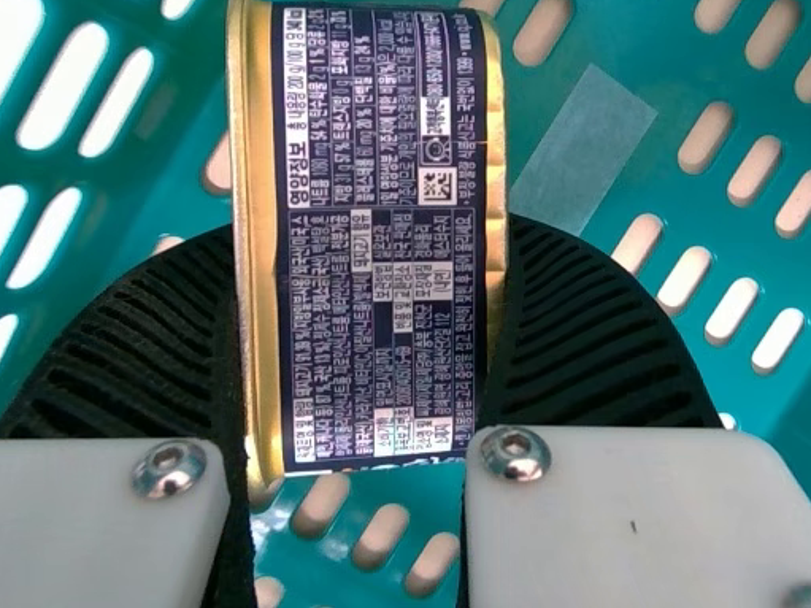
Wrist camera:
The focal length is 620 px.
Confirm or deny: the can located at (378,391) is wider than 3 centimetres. Yes.
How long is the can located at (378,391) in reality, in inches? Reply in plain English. The overall length of the can located at (378,391) works out to 3 inches.
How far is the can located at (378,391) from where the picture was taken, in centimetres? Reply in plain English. Seen from the camera, the can located at (378,391) lies at a depth of 11 centimetres.
